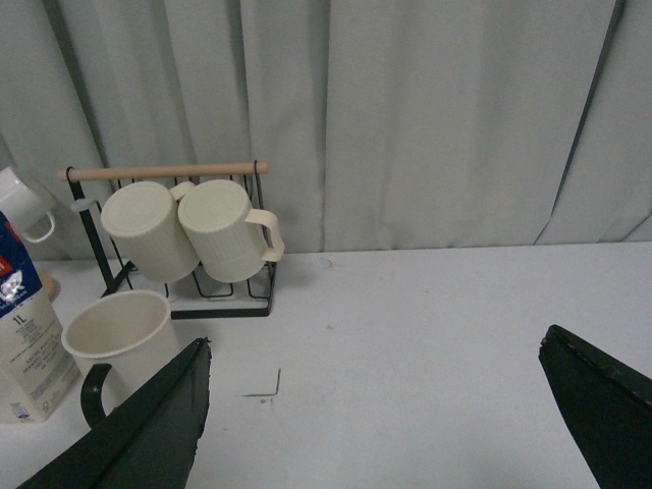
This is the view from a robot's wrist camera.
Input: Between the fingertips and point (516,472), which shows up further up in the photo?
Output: In the photo, the fingertips appear further up.
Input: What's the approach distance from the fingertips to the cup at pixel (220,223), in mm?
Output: The cup at pixel (220,223): 291 mm.
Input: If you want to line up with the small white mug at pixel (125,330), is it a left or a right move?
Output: The small white mug at pixel (125,330)? left.
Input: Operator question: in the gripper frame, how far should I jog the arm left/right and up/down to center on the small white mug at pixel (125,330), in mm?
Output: Shift 217 mm to the left and 213 mm down.
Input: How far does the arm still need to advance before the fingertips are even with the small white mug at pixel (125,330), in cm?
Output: Close to 24.4 cm.
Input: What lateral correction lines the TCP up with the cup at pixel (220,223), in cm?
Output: Estimate: 11.6 cm to the left.
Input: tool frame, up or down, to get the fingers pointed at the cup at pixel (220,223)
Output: In the gripper frame, pointing straight at the cup at pixel (220,223) requires the gripper to move down.
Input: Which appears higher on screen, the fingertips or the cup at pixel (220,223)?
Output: In the photo, the cup at pixel (220,223) appears higher than the fingertips.
